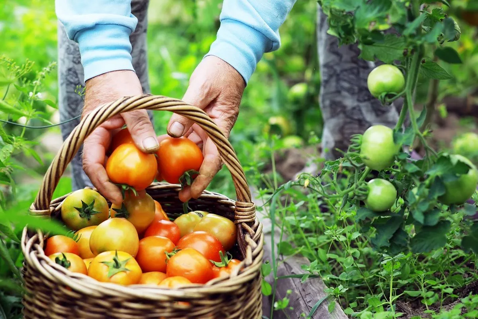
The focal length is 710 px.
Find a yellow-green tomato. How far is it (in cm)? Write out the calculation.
Location: (84, 209)
Endpoints: (61, 214), (107, 204)
Span in the image = √((107 − 61)² + (214 − 204)²) = 47 px
True span ≈ 7.0 cm
Distance = focal length × true span / span in the image = 710 × 7.0 / 47 = 105.7 cm
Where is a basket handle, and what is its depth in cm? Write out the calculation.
Location: (134, 105)
Endpoints: (61, 148), (233, 150)
Span in the image = √((233 − 61)² + (150 − 148)²) = 172 px
True span ≈ 23.0 cm
Distance = focal length × true span / span in the image = 710 × 23.0 / 172 = 94.9 cm
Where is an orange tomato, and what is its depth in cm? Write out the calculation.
Location: (115, 268)
Endpoints: (89, 265), (142, 272)
Span in the image = √((142 − 89)² + (272 − 265)²) = 53 px
True span ≈ 6.9 cm
Distance = focal length × true span / span in the image = 710 × 6.9 / 53 = 92.4 cm
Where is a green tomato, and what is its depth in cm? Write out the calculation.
Location: (378, 147)
Endpoints: (377, 170), (379, 125)
Span in the image = √((379 − 377)² + (170 − 125)²) = 45 px
True span ≈ 5.8 cm
Distance = focal length × true span / span in the image = 710 × 5.8 / 45 = 91.5 cm
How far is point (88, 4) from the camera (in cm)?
110.0
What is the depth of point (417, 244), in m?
0.907
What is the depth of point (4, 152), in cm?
108.0
